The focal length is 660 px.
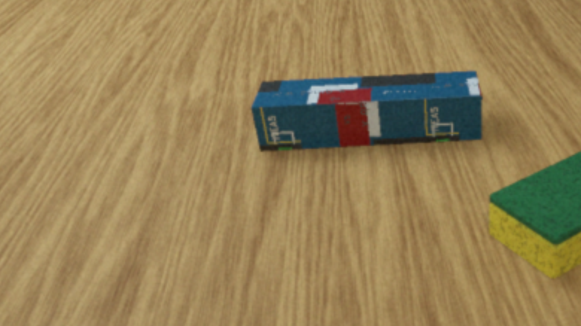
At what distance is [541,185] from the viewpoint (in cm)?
39.4

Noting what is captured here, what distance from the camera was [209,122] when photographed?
605mm

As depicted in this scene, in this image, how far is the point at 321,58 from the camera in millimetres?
700

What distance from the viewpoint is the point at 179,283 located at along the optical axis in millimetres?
422

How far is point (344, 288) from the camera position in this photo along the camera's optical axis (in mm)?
392

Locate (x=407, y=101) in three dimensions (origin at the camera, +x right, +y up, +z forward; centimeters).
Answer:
(8.9, 4.7, 50.6)

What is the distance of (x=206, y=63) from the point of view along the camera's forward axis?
72.6cm

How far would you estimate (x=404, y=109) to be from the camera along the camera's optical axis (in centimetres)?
51.0

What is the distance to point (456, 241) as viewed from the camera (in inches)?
16.16

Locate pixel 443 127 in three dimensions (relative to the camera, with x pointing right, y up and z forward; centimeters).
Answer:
(11.9, 2.9, 51.3)

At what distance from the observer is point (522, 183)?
15.68 inches

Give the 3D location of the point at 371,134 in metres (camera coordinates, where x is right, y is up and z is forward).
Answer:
(0.064, 0.023, 0.525)
